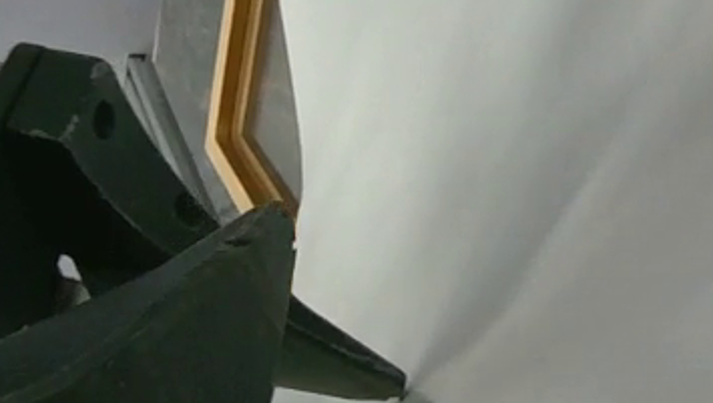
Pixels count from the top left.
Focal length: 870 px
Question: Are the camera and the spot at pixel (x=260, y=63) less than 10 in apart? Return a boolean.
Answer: False

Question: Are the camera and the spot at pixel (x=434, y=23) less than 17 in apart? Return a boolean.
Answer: True

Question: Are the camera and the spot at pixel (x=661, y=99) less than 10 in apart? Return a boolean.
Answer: True

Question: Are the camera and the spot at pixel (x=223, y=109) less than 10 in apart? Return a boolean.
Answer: False

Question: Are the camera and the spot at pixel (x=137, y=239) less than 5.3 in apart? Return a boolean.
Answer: False

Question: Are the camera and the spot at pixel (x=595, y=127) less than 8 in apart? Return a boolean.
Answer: False

